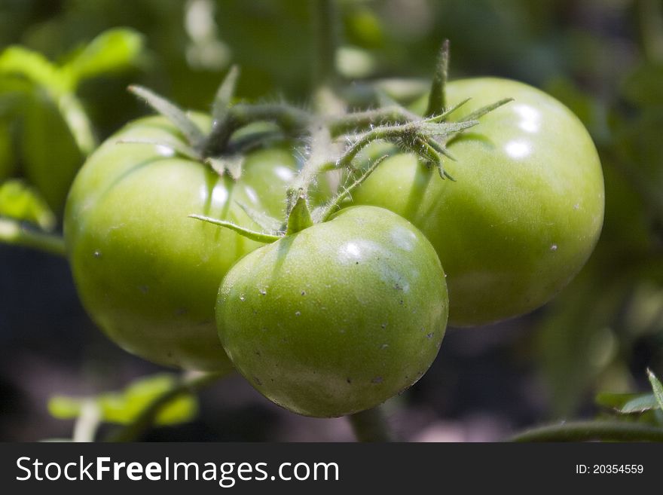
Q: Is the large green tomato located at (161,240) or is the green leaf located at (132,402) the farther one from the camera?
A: The green leaf
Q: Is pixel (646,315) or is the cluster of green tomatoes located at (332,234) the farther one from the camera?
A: Pixel (646,315)
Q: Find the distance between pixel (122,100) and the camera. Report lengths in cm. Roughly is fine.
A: Around 55cm
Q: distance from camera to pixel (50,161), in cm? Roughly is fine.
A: Around 46cm
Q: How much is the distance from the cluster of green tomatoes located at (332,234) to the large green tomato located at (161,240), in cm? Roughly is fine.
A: Around 5cm
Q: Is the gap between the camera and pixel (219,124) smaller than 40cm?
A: Yes
